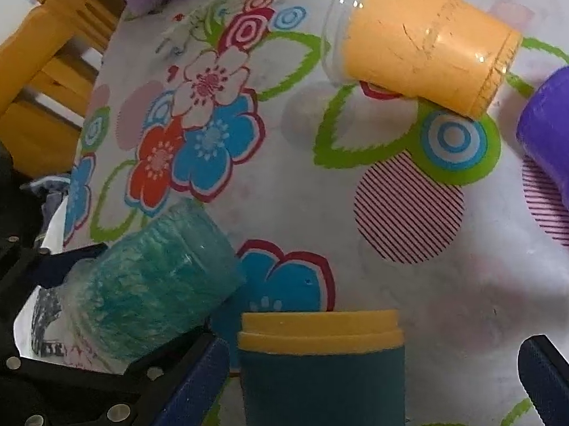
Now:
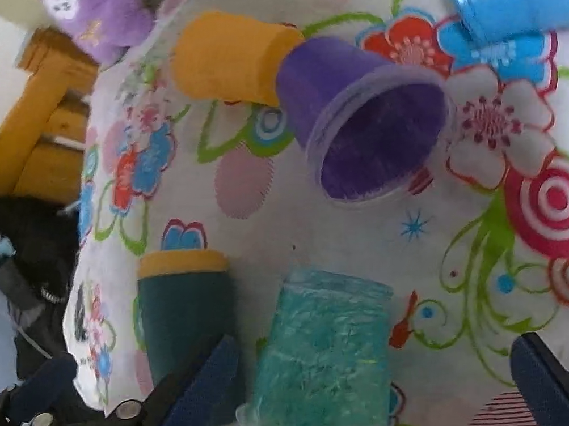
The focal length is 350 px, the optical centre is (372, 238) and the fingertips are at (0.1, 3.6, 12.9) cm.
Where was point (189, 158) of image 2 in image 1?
[298, 155]
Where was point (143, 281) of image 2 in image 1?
[270, 358]
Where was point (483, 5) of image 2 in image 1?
out of view
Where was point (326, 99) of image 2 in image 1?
out of view
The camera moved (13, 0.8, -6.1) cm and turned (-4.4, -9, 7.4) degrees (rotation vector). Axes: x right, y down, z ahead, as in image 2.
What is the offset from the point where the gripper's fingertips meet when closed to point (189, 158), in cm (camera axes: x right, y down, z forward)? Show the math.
Same point in image 1: (298, 155)
Lens distortion: too large to triangulate
Depth by eye ≈ 25.3 cm
Right of the camera ≈ -15.0 cm
Down from the camera ≈ -6.6 cm
From the fingertips = (right, down, depth) − fingertips = (-15.0, -6.6, 25.3) − (0.1, 3.6, 12.9) = (-15.1, -10.2, 12.4) cm
Between the fingers? no
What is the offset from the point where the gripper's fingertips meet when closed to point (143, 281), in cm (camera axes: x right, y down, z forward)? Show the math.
Same point in image 1: (270, 358)
Lens distortion: too large to triangulate
Depth by eye ≈ 17.7 cm
Right of the camera ≈ -13.8 cm
Down from the camera ≈ 2.6 cm
From the fingertips = (right, down, depth) − fingertips = (-13.8, 2.6, 17.7) − (0.1, 3.6, 12.9) = (-13.9, -1.0, 4.8) cm
Between the fingers? no
